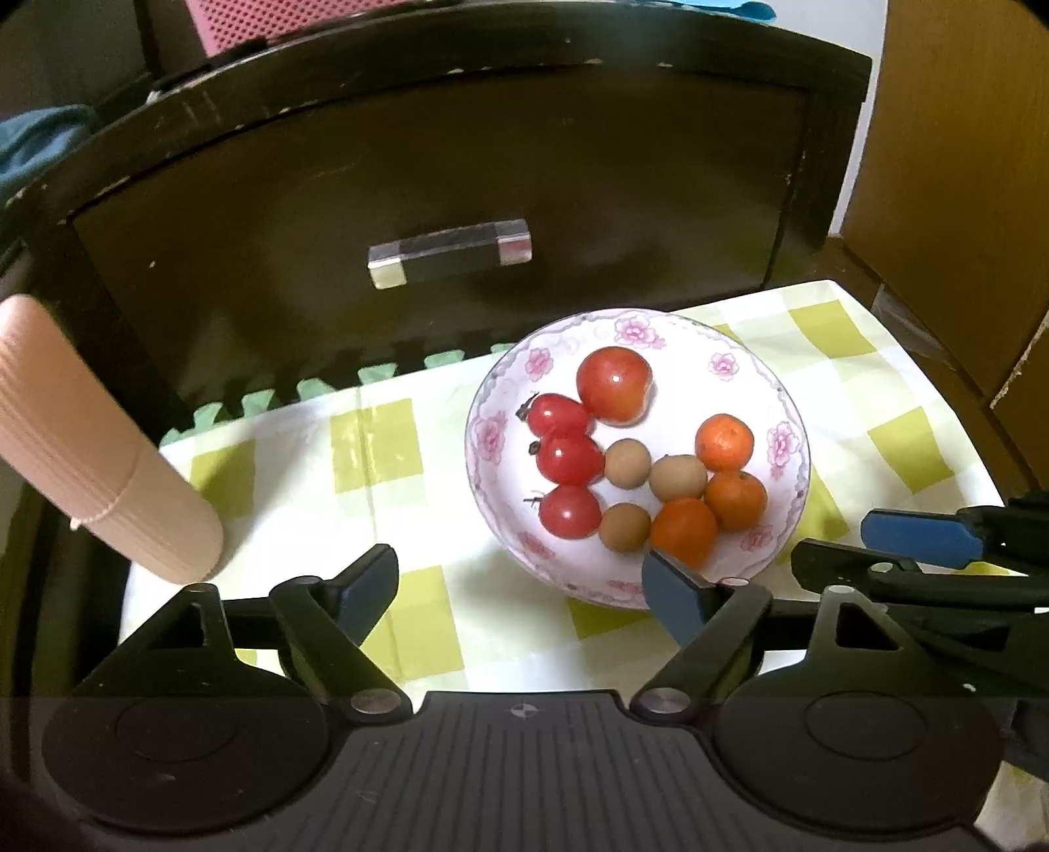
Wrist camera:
Query: Which image direction, left or right, takes a centred tool away from the tall pink ribbed cylinder at (111, 453)?
Result: Right.
Query: Would it be wrong to deny that the tall pink ribbed cylinder at (111, 453) is to the right of the big red tomato at (613, 380), from the camera's perspective?
Result: No.
